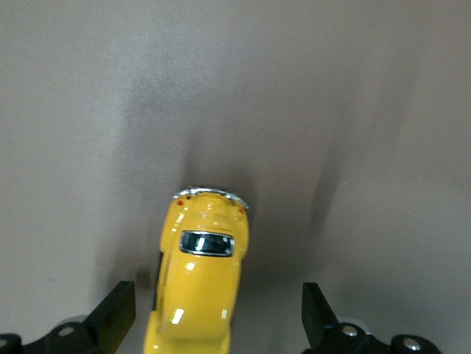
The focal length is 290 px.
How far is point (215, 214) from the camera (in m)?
0.141
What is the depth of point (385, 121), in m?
0.169
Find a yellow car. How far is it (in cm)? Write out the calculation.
Pixel: (204, 232)
Edge pixels: (160, 268), (238, 280)
Span in pixels = √((238 − 160)² + (280 − 268)²) = 79 px
Physical span ≈ 4.0 cm
Distance = focal length × physical span / span in pixels = 290 × 4.0 / 79 = 14.7 cm
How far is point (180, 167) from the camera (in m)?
0.157
